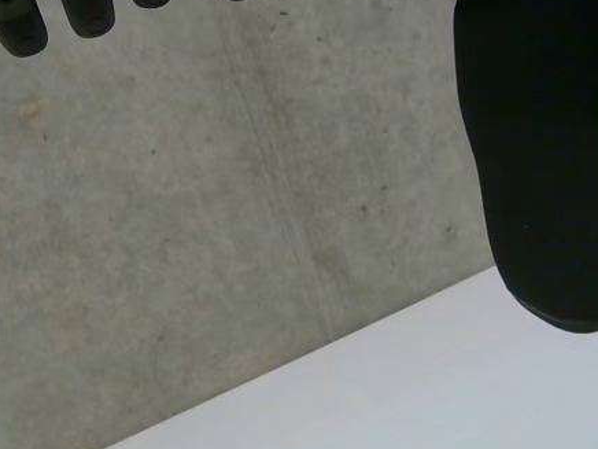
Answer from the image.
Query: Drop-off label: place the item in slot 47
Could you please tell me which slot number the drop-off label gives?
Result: Slot 47
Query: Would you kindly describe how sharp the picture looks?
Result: Somewhat soft and low-resolution
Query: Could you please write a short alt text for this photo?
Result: A mottled grey surface meets a plain white area, with black gripper parts at the edges of the view.
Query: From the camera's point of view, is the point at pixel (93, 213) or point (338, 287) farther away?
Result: point (338, 287)
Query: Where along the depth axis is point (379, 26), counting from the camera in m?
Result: 0.712
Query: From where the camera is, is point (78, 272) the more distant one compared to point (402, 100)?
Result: Nope.
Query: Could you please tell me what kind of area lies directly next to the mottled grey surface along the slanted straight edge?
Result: A plain white area
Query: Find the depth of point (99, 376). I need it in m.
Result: 0.644
